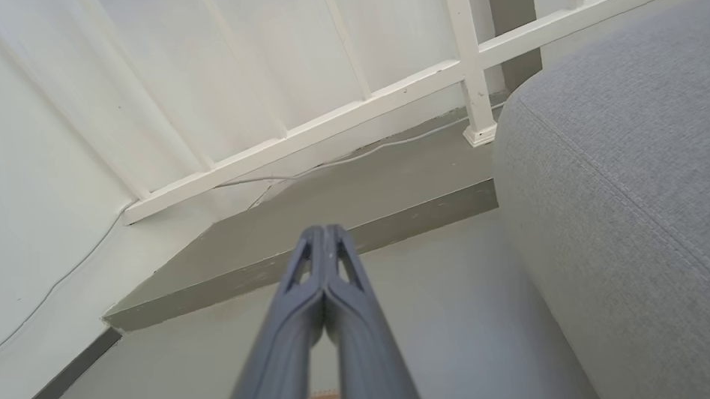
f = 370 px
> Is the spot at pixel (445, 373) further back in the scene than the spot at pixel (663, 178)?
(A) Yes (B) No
(A) Yes
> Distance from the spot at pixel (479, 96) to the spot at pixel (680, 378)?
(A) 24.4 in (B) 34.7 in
(A) 24.4 in
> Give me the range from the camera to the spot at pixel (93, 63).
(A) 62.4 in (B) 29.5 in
(B) 29.5 in
